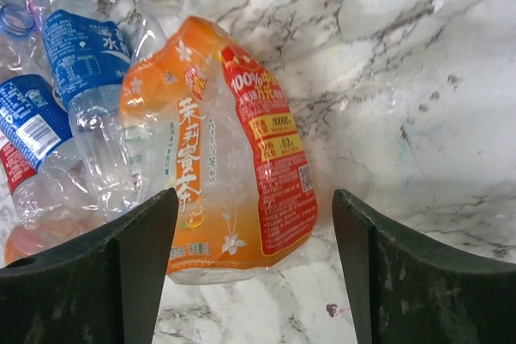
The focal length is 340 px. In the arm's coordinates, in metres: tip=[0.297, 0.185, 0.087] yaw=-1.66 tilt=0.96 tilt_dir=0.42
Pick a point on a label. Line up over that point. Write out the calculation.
Label: pixel (87, 52)
Where the gripper would land: (281, 190)
Error right in the image ≈ -0.174 m
Error up in the image ≈ 0.093 m
Image right, in the arm's axes = (cos(yaw), sin(yaw)) = (cos(-1.66), sin(-1.66)) = (-0.089, -0.996)
Image up, in the arm's axes = (-sin(yaw), cos(yaw)) = (0.996, -0.089)
Move = error right × image right + error up × image up = -0.174 × (-0.089, -0.996) + 0.093 × (0.996, -0.089) = (0.108, 0.165) m
Target = tip + move = (0.297, 0.185) + (0.108, 0.165) = (0.405, 0.350) m
Distance to move = √(0.108² + 0.165²) = 0.197 m
Lined up before moving (within 0.02 m)? 0.197 ≥ 0.02, so no
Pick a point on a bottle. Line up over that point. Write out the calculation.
Bottle: pixel (25, 111)
Where the gripper would land: (281, 190)
Error right in the image ≈ -0.243 m
Error up in the image ≈ 0.051 m
Image right, in the arm's axes = (cos(yaw), sin(yaw)) = (cos(-1.66), sin(-1.66)) = (-0.089, -0.996)
Image up, in the arm's axes = (-sin(yaw), cos(yaw)) = (0.996, -0.089)
Move = error right × image right + error up × image up = -0.243 × (-0.089, -0.996) + 0.051 × (0.996, -0.089) = (0.072, 0.237) m
Target = tip + move = (0.297, 0.185) + (0.072, 0.237) = (0.369, 0.422) m
Distance to move = √(0.072² + 0.237²) = 0.248 m
Lined up before moving (within 0.02 m)? 0.248 ≥ 0.02, so no
